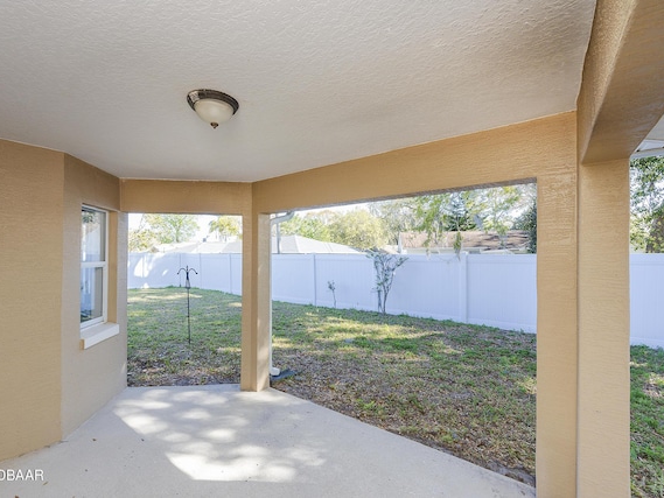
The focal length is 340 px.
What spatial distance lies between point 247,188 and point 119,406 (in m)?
3.09

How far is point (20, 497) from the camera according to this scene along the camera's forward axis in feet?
8.11

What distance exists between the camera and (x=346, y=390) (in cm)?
463

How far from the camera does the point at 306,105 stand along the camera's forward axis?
2.21 metres

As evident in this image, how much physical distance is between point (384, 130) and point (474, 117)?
64cm

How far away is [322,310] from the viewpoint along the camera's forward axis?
10.1 metres

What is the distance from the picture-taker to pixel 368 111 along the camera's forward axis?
231 centimetres

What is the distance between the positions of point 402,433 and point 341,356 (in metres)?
2.52

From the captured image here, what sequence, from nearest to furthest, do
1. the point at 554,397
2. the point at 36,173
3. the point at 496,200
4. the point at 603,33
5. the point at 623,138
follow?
1. the point at 603,33
2. the point at 623,138
3. the point at 554,397
4. the point at 36,173
5. the point at 496,200

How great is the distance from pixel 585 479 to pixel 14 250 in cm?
459

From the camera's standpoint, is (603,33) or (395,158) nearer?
(603,33)

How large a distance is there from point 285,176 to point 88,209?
2362 millimetres

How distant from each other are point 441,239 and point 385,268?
22.7 feet

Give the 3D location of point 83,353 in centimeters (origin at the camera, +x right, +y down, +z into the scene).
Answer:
(-266, 112, 356)

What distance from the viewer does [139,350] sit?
630cm

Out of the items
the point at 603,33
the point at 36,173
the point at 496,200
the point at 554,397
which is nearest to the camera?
the point at 603,33

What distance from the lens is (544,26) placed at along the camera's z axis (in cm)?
145

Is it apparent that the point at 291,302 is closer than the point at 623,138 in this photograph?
No

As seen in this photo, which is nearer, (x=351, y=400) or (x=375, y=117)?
(x=375, y=117)

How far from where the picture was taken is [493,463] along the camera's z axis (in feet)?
9.98

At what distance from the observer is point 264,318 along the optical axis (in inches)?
181

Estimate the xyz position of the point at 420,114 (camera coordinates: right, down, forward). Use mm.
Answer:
(609, -926, 2367)

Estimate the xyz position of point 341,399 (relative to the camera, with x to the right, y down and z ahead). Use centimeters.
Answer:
(11, 192, 435)
